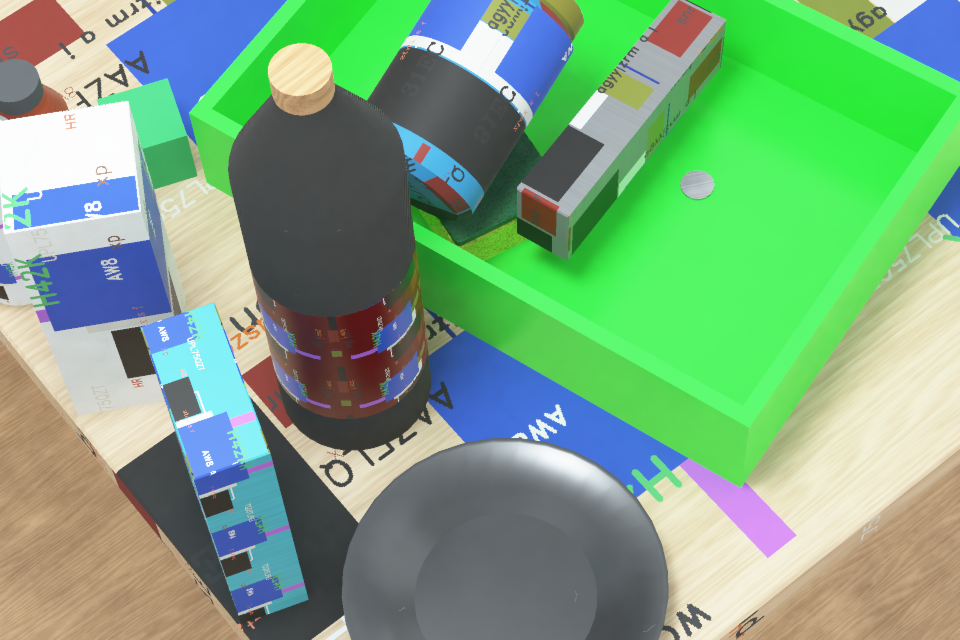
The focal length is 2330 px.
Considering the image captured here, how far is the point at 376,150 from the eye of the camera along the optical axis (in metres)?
1.132

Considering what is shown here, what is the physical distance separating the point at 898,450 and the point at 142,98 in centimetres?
49.5

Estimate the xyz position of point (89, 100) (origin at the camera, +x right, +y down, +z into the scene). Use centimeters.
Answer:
(-24.5, -13.8, 146.4)

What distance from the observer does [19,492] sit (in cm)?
237.1

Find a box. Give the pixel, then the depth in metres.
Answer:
(619, 127), 1.339 metres

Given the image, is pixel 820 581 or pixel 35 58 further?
pixel 820 581

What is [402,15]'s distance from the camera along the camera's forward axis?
1484 millimetres

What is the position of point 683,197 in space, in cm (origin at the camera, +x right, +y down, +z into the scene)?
(12.3, -7.4, 140.9)

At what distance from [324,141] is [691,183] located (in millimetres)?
365

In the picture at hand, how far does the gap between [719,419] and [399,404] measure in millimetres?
181

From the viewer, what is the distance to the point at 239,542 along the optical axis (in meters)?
1.200

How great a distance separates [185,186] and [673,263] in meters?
0.303

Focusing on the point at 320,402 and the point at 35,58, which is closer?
the point at 320,402

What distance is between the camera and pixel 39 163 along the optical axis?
3.932ft

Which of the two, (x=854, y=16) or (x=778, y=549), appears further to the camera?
(x=854, y=16)

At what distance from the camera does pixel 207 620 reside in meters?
2.294

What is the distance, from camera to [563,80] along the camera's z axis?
4.772 ft

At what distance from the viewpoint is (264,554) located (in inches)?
48.14

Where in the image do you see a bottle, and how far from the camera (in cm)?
(332, 255), 115.0 cm
